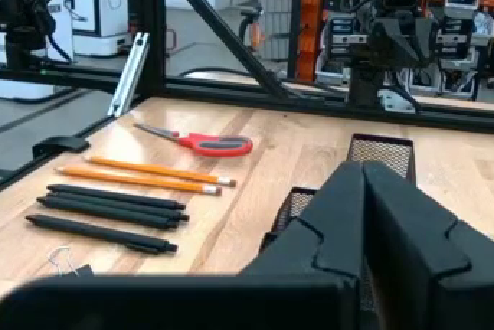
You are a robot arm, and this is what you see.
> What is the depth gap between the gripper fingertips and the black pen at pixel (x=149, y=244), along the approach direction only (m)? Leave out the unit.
0.224
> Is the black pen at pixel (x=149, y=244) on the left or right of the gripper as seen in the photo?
left
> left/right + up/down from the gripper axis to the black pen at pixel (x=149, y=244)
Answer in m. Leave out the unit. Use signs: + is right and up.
-0.148, -0.193
